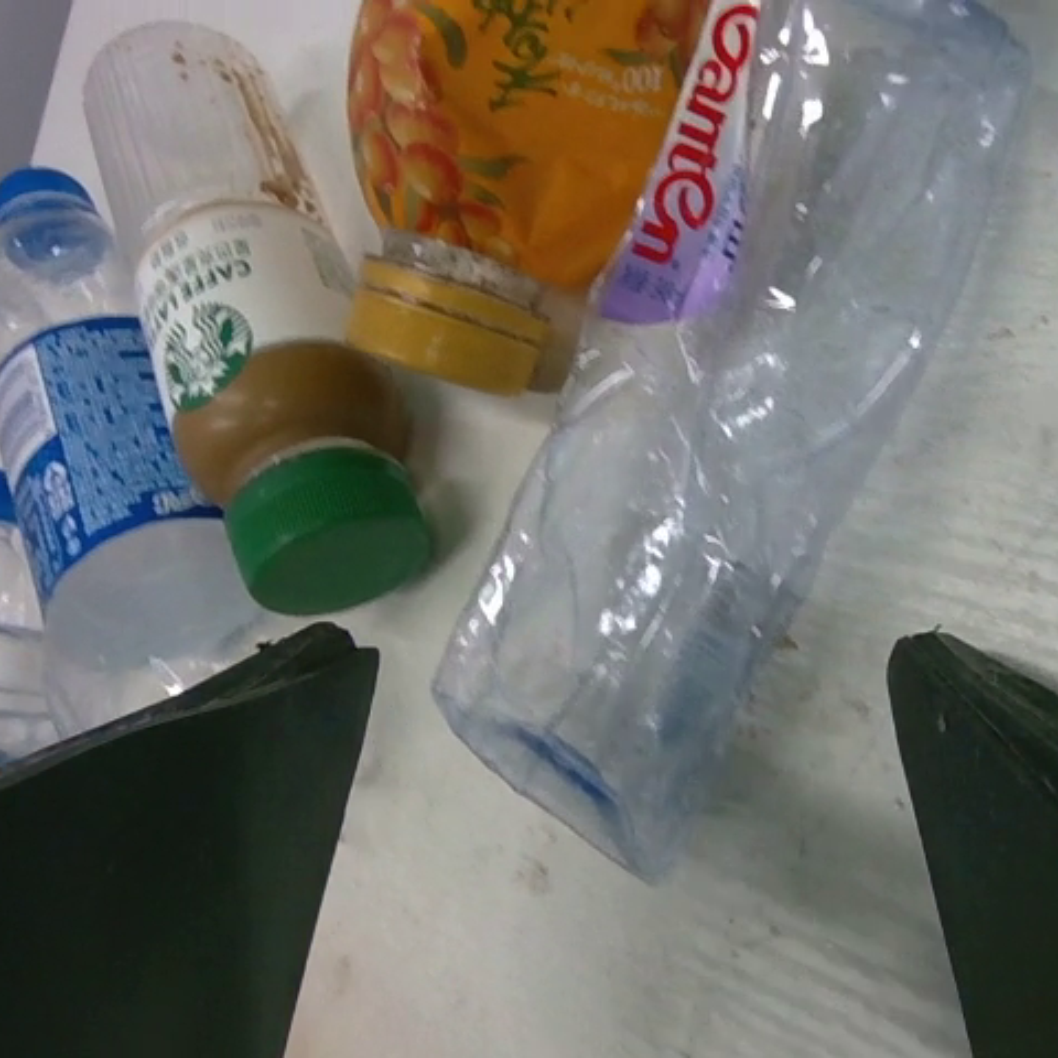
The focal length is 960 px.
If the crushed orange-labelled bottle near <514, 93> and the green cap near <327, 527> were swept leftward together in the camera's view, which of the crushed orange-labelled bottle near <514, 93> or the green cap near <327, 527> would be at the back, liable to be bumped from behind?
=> the crushed orange-labelled bottle
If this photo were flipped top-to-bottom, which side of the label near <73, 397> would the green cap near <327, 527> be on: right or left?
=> right
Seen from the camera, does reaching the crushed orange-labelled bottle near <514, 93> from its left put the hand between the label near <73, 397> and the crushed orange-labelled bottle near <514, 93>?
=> yes
